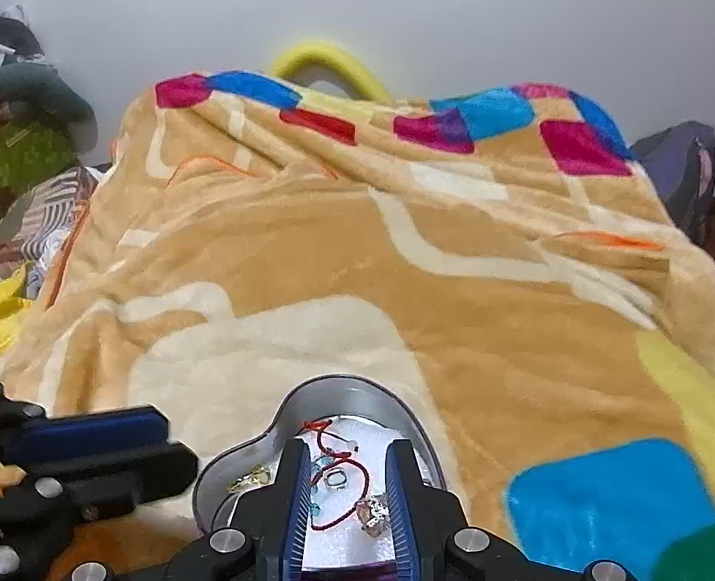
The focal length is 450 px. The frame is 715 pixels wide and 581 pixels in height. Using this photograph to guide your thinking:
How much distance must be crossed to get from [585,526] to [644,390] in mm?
85

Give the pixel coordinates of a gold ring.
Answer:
(249,481)

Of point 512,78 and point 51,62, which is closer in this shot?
point 512,78

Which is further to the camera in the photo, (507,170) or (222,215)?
(507,170)

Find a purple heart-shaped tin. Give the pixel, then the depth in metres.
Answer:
(413,426), 0.177 metres

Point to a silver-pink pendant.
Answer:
[372,511]

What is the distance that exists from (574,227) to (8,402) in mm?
457

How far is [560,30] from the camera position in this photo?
40.52 inches

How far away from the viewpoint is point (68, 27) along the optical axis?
1.174 m

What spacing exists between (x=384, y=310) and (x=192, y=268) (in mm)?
143

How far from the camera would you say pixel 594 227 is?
0.419 meters

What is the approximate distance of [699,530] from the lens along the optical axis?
138mm

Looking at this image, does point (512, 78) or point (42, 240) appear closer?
point (42, 240)

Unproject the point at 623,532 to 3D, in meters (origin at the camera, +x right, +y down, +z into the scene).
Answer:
(0.115, 0.098, 0.147)

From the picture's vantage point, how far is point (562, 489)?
0.554 ft

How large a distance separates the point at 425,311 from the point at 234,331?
0.376 feet

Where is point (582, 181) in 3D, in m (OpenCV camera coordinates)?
(0.276, -0.140, 0.497)

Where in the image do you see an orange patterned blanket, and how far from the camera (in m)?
(427,269), 0.279 m

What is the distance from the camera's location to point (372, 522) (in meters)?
0.150

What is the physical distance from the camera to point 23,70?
1114 millimetres

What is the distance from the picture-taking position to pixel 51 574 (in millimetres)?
71
